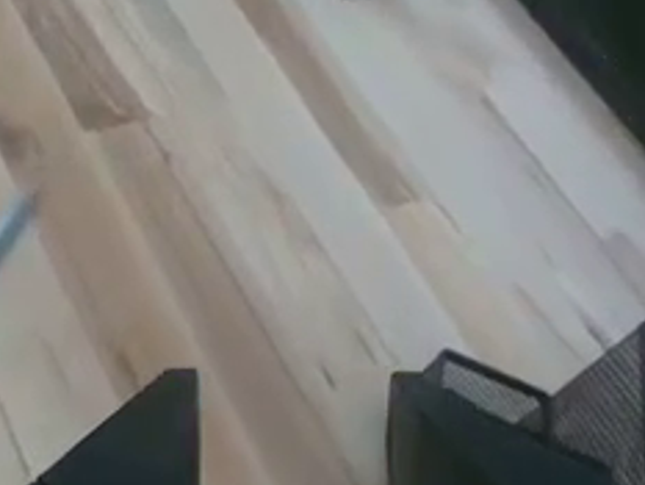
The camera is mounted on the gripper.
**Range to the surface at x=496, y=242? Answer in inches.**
19.5

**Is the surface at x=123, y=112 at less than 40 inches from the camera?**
Yes.

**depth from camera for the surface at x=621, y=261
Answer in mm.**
529

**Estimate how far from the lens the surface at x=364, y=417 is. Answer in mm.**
395

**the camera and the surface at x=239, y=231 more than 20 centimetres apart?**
Yes.

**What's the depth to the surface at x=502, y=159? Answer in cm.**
54.1

